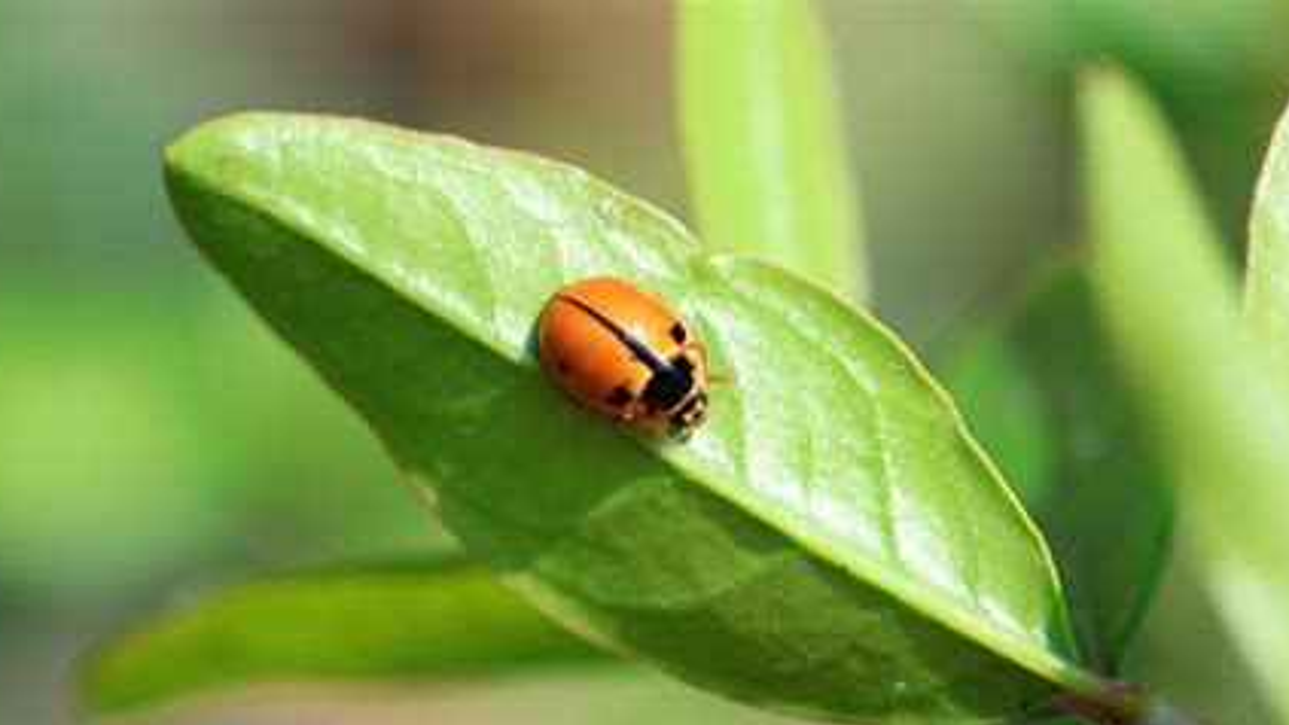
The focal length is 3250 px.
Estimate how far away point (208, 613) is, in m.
0.12
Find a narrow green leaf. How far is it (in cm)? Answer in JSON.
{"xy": [626, 519], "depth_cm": 9.2}
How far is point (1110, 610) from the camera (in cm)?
9.5
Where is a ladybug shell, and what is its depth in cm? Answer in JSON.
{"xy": [623, 354], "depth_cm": 10.0}
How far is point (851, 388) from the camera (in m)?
0.09
